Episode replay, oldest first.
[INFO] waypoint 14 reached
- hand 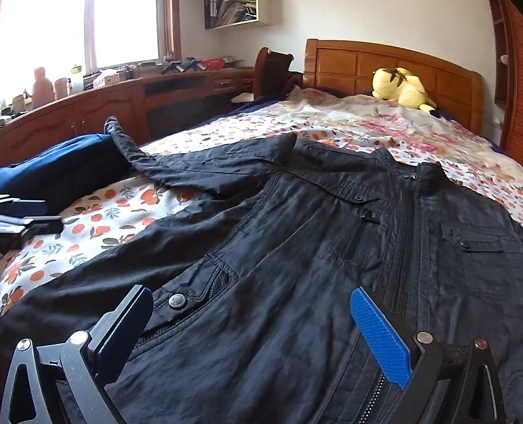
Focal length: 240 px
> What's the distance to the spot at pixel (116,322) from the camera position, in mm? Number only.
62
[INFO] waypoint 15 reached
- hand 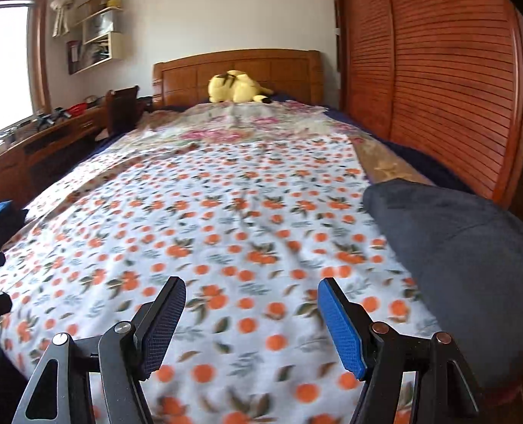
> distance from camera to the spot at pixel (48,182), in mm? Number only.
1063
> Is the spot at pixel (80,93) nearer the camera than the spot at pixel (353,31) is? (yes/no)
no
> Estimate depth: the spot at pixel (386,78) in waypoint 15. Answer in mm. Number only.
879
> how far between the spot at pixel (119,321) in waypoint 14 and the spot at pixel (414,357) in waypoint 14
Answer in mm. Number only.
94
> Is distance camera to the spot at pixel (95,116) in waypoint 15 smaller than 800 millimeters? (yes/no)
no
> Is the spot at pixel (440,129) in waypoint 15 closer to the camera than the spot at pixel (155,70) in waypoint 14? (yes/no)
yes
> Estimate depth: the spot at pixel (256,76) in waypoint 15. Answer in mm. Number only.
1729
